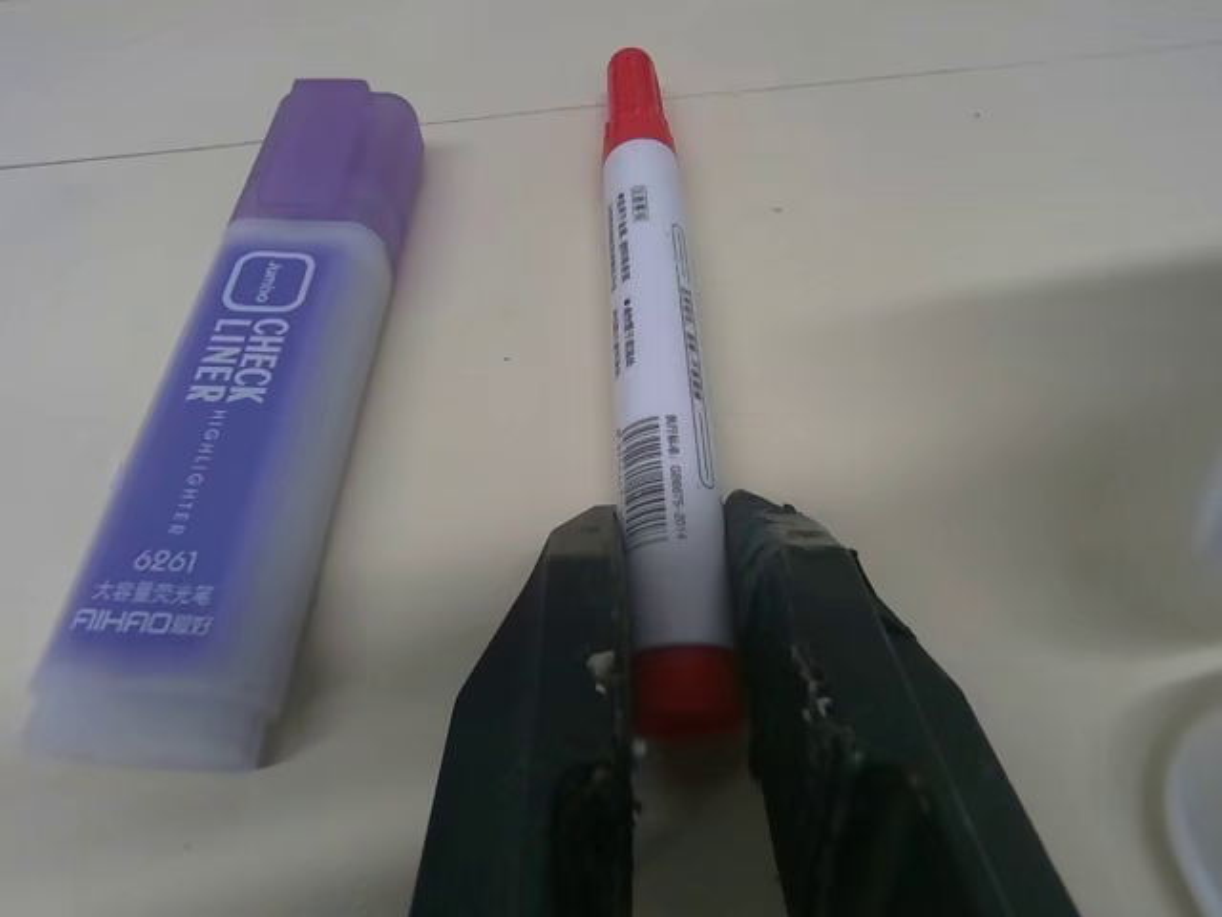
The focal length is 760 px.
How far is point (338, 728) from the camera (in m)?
0.095
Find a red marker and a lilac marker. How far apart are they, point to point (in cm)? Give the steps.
Red marker: at (663, 404), depth ≈ 10.3 cm
Lilac marker: at (218, 476), depth ≈ 9.1 cm
Gap across the image ≈ 5.5 cm
Depth gap = 10.3 - 9.1 = 1.2 cm
Total distance = √(gap across the image² + depth gap²) = √(5.5² + 1.2²) = 5.6 cm
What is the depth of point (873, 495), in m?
0.111
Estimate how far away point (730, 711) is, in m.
0.082
